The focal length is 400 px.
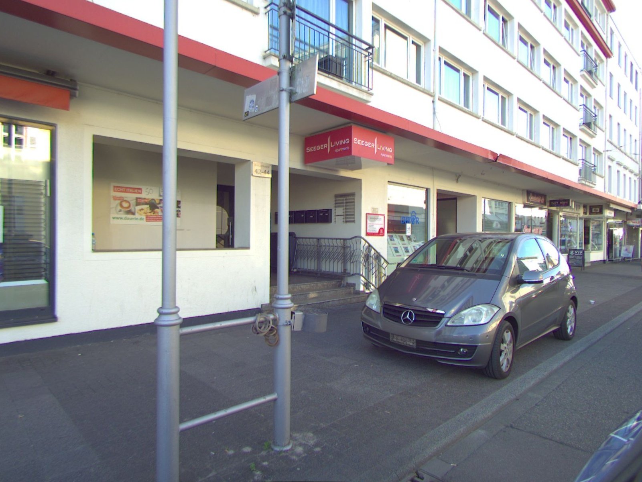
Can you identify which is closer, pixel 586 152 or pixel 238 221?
pixel 238 221

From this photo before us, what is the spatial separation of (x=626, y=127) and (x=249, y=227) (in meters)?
33.8

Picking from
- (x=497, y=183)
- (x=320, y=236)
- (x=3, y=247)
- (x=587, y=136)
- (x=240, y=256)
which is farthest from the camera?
(x=587, y=136)

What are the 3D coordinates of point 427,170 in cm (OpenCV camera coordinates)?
(291, -187, 1104)

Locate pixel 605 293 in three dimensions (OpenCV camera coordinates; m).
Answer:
(7.68, 1.38, 11.18)

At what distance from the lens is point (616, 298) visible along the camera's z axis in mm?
10411

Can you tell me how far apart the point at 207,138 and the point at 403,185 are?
7002 millimetres

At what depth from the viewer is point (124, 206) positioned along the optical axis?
24.0 feet

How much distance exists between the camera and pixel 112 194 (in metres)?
7.18

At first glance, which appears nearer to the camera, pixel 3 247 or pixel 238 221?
pixel 3 247

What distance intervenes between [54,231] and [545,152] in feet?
61.4

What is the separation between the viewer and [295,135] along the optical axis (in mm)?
2769

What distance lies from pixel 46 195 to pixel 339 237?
6.13 m

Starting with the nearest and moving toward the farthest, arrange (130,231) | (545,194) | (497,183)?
(130,231), (497,183), (545,194)

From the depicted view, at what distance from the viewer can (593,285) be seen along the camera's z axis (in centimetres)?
1309

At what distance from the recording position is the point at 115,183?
7211 millimetres

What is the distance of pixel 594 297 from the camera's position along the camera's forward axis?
10.6 m

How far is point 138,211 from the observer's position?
7.50 meters

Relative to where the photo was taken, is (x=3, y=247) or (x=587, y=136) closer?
(x=3, y=247)

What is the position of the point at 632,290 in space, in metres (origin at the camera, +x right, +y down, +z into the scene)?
(9.16, 1.39, 12.18)

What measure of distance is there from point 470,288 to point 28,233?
5.37m

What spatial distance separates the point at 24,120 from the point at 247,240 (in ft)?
11.7

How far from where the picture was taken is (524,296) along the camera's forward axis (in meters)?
4.75
